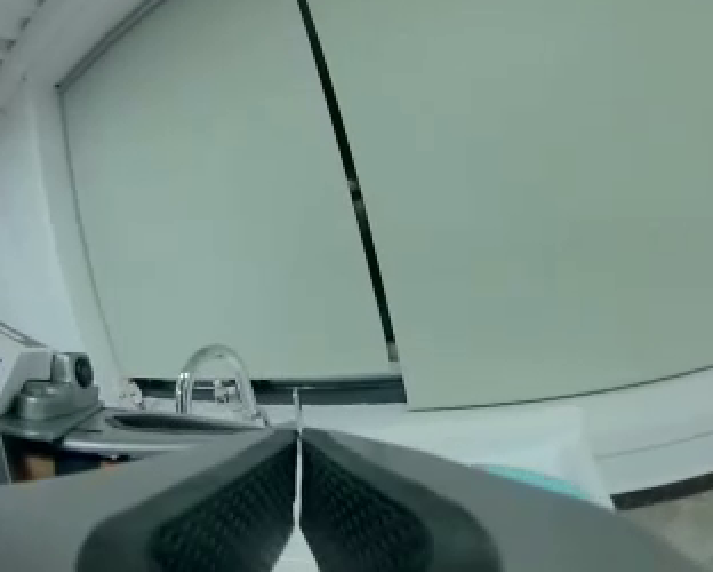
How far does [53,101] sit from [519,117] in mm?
2624

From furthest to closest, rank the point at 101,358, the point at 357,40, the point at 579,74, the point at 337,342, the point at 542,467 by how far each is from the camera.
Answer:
the point at 101,358 → the point at 337,342 → the point at 357,40 → the point at 579,74 → the point at 542,467

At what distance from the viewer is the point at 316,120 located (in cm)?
119.0

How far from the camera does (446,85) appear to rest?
3.421 feet

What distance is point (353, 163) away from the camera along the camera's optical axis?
1.199 metres

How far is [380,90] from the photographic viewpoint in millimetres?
1103

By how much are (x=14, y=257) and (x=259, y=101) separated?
229.6 centimetres

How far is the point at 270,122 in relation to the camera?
48.70 inches

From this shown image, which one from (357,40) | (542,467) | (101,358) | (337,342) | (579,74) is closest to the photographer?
(542,467)

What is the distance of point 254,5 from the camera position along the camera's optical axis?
112.4 centimetres

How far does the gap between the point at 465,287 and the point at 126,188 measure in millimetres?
1716

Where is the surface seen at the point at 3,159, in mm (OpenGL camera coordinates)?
(-2572, 927, -1636)

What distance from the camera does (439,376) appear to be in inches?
51.08

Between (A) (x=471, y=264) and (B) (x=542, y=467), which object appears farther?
(A) (x=471, y=264)

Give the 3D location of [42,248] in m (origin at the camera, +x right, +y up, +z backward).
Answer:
(-1.988, 0.221, -1.637)

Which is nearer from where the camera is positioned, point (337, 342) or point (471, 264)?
point (471, 264)

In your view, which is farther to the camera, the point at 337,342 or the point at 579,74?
the point at 337,342

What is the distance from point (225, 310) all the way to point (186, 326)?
0.296 metres

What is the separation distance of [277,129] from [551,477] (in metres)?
1.324

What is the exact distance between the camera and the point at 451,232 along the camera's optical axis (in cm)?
116.1

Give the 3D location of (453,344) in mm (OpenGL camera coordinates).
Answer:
(356, -212, -1255)

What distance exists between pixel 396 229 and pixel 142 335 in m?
1.560

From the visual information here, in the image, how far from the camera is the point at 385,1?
1.009m
